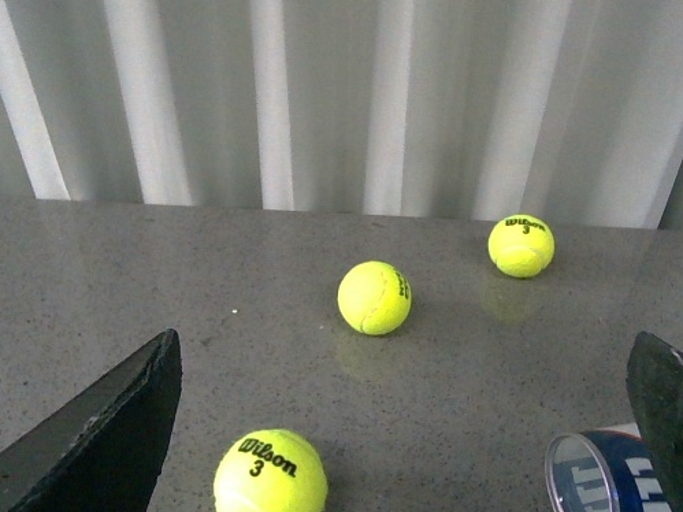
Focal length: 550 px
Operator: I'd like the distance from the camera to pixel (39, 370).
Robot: About 457 mm.
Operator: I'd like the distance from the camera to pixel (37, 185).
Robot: About 701 mm.
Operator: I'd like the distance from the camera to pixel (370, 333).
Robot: About 500 mm.
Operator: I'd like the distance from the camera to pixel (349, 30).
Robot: About 596 mm.
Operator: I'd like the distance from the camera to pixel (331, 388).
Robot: About 455 mm.
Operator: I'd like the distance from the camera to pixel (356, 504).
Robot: About 370 mm.
